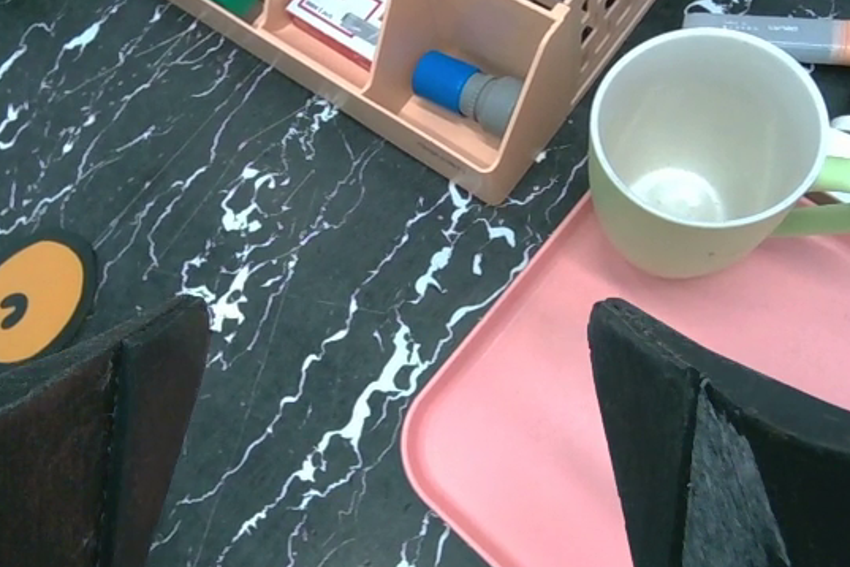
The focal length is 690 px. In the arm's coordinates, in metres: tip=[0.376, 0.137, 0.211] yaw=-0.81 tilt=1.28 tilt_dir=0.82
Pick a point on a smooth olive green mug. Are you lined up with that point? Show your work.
Smooth olive green mug: at (711, 121)
Spot straight below the gripper: (493, 424)
Error right in the image ≈ 0.107 m
Error up in the image ≈ 0.117 m
Image right, in the arm's axes = (cos(yaw), sin(yaw)) = (cos(-0.81), sin(-0.81)) = (0.689, -0.724)
Image up, in the arm's axes = (-sin(yaw), cos(yaw)) = (0.724, 0.689)
Move = error right × image right + error up × image up = 0.107 × (0.689, -0.724) + 0.117 × (0.724, 0.689) = (0.158, 0.003) m
New position = tip + move = (0.376, 0.137) + (0.158, 0.003) = (0.534, 0.140) m
Length of the move = √(0.158² + 0.003²) = 0.158 m
Lined up (within 0.02 m)? 0.158 ≥ 0.02, so no
